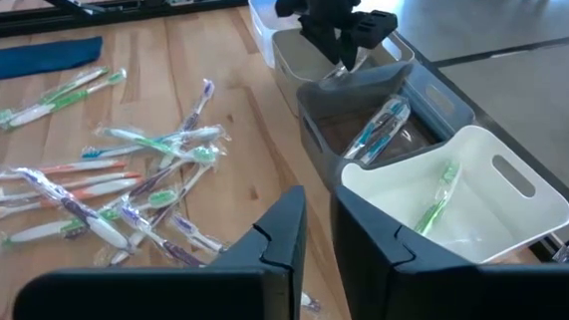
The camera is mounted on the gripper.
With the white bin at pixel 499,215 as the goal, is the required motion of the grey bin at pixel 338,104 to the left or to the right in the image?
right

Picture-wise, does getting the grey bin at pixel 338,104 to the white bin at pixel 499,215 require moving it down or up?
down

After the gripper moves 600 millimetres in its pointing direction, are the fingertips short of the point level with the grey bin at pixel 338,104? Write 1 for yes and 0 for no.
0

